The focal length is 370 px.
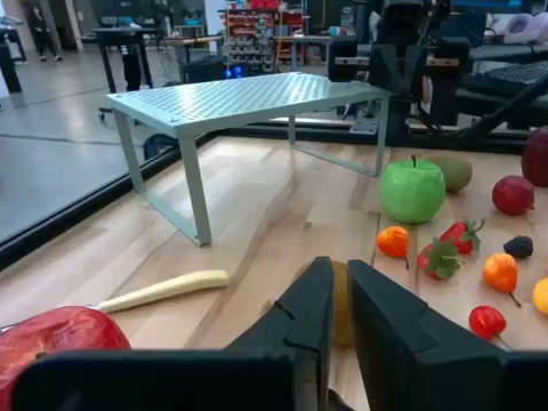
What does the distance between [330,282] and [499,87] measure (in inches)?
28.04

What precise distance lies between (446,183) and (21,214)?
2.50 m

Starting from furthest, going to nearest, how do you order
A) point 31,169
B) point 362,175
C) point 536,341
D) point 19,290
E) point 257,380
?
point 31,169, point 362,175, point 19,290, point 536,341, point 257,380

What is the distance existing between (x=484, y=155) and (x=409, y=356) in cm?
48.2

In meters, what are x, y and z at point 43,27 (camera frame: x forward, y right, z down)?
(4.414, -2.598, -2.016)

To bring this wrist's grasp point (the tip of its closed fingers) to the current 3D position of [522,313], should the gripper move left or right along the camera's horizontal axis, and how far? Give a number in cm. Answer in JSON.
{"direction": "right", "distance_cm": 15.2}

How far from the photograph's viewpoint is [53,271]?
34.9cm

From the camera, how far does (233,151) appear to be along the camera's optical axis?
0.56 meters

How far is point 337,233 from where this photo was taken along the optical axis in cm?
34.7

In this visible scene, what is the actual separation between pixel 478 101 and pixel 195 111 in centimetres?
54.6

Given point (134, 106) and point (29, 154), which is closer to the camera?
point (134, 106)

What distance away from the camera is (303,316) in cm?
6.9

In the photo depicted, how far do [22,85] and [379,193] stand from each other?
205.24 inches

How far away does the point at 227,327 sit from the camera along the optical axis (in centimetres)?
26.5

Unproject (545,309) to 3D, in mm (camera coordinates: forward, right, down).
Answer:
(236, 186, 72)

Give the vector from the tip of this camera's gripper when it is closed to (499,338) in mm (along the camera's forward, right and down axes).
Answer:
(117, 126, 66)

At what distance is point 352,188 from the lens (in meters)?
0.42

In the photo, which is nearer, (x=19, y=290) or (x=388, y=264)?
(x=388, y=264)

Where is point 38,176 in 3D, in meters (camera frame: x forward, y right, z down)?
(2.710, -1.636, -0.202)

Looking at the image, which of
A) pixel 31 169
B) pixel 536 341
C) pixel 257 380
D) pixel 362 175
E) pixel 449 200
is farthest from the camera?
pixel 31 169

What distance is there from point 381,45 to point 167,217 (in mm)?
318

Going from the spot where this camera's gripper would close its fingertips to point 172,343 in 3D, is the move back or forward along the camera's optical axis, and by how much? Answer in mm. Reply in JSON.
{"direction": "forward", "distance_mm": 151}

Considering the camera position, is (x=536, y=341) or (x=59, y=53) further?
(x=59, y=53)

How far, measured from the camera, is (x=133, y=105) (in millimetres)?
403

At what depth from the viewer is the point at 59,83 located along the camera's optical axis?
4.33 m

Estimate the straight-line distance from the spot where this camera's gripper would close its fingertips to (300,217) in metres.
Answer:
0.27

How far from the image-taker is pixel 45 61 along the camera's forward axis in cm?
464.6
